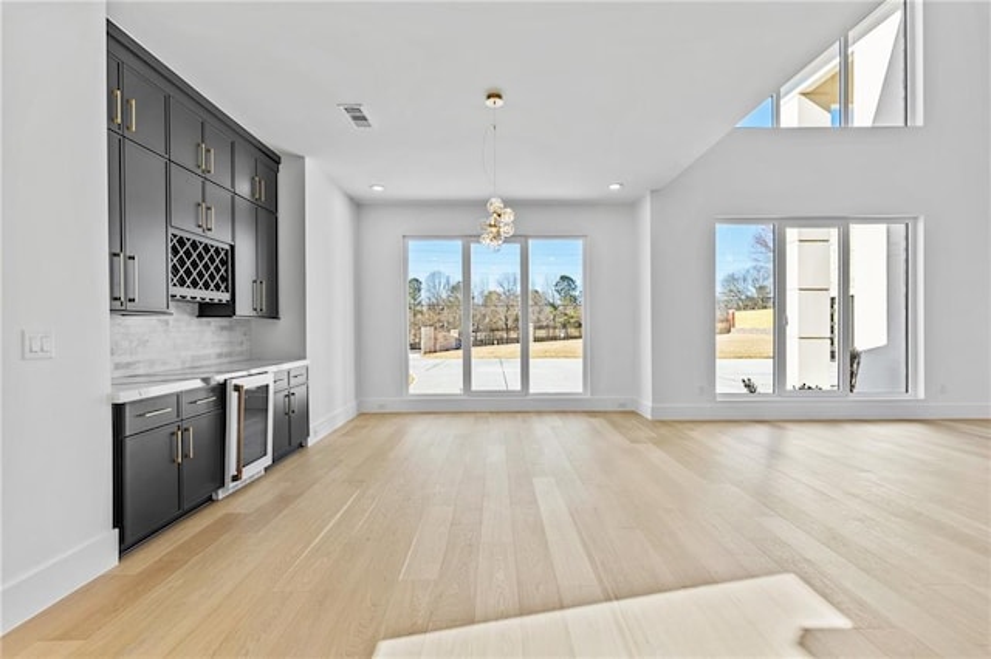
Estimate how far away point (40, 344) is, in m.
2.461
